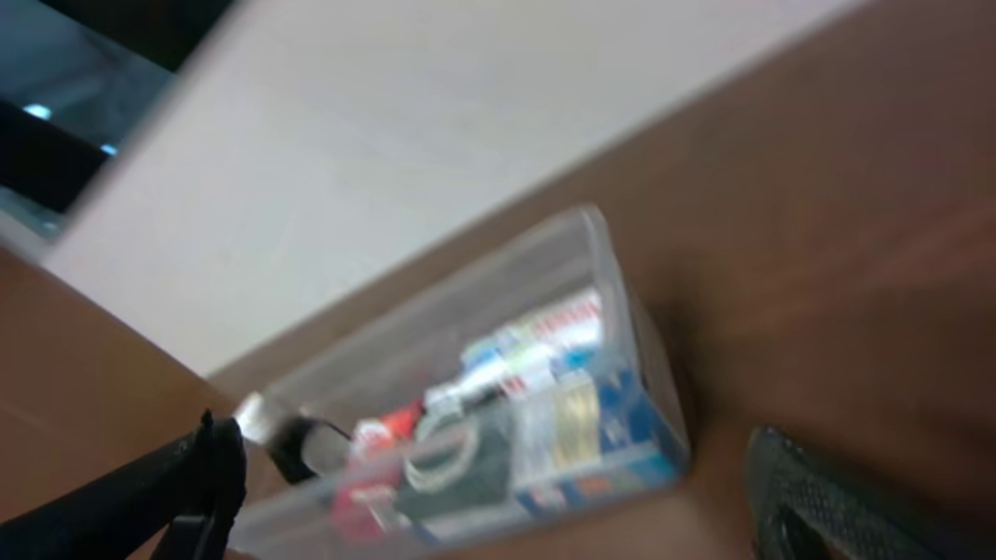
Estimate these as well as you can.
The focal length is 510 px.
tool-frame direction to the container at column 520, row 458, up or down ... down
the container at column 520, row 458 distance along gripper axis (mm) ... 141
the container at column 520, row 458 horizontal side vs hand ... right
